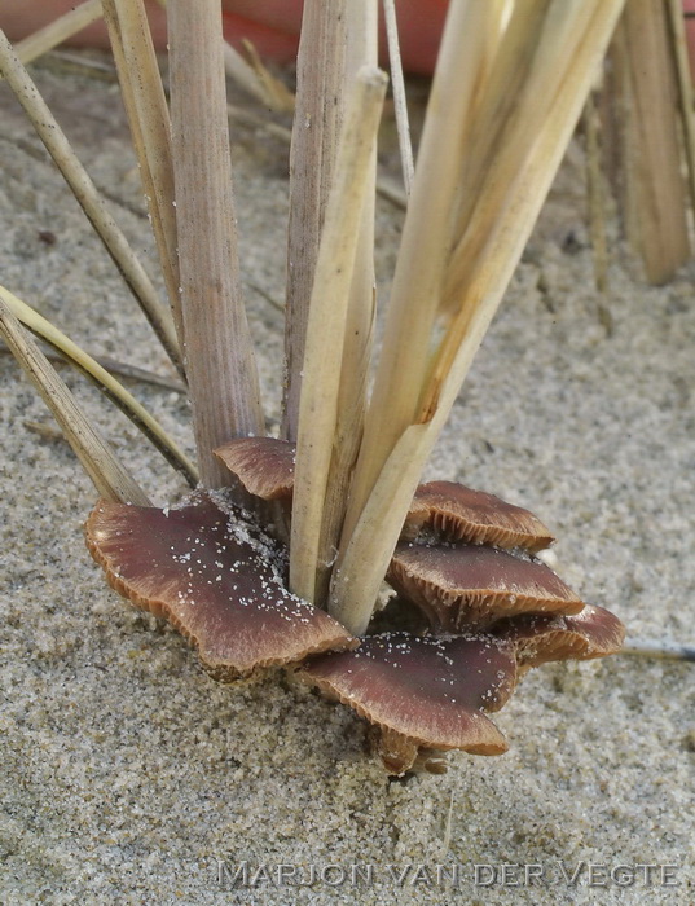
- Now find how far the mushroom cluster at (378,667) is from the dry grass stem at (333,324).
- 1.3 in.
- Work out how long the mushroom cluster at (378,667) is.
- 2.1 in.
